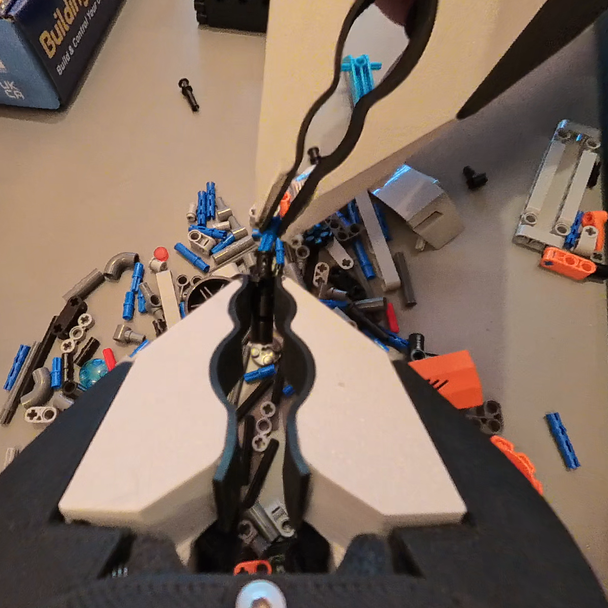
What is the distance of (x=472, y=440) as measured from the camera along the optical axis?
78 millimetres

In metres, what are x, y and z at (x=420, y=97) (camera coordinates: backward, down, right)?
(-0.122, -0.057, 0.031)

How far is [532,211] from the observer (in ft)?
0.79

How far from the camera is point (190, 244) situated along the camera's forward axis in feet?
0.76

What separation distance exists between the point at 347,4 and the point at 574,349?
18.6cm

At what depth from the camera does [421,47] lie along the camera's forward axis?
116 millimetres

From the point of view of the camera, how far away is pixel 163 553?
2.13 inches

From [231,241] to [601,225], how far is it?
7.78 inches

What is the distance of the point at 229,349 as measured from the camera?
0.10 m

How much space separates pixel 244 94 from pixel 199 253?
12.4 cm

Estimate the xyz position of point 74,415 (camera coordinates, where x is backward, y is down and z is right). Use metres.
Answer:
(-0.075, 0.022, -0.045)

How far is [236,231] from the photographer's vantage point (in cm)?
22.7

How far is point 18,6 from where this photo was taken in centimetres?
22.1

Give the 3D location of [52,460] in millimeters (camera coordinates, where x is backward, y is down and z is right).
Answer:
(-66, 27, -44)

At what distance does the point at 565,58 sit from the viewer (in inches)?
11.68
